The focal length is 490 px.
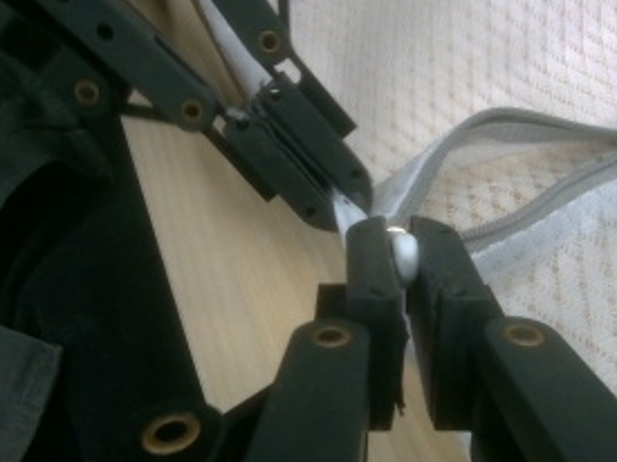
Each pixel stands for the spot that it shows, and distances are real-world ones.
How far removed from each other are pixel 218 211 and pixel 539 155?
10.3 centimetres

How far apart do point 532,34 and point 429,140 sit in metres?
0.051

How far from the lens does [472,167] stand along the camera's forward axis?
0.146 metres

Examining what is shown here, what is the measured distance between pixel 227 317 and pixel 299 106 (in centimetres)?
7.0

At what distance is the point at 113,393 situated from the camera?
0.209m

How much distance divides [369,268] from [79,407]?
17.7 cm

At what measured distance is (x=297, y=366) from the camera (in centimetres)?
6.2

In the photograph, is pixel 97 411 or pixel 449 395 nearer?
pixel 449 395

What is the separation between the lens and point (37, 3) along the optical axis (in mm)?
104

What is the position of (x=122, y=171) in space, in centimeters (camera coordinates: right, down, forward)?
(-9.4, -3.1, 25.7)

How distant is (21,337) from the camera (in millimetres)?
209

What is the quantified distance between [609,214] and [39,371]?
0.701ft

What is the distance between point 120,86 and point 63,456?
0.536 ft

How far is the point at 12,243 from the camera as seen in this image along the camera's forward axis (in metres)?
0.236

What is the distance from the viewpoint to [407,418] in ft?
0.414

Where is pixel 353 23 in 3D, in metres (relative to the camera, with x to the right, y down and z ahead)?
(0.016, -0.075, 0.173)

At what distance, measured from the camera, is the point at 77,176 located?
0.257 meters

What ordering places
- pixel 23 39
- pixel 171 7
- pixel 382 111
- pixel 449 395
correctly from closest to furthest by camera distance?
pixel 449 395, pixel 23 39, pixel 382 111, pixel 171 7

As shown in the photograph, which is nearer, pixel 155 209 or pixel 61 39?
pixel 61 39

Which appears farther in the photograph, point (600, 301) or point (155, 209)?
point (155, 209)

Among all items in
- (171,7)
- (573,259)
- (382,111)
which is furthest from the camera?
(171,7)

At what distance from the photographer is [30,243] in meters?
0.237

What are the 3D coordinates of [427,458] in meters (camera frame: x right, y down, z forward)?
(0.031, 0.060, 0.127)
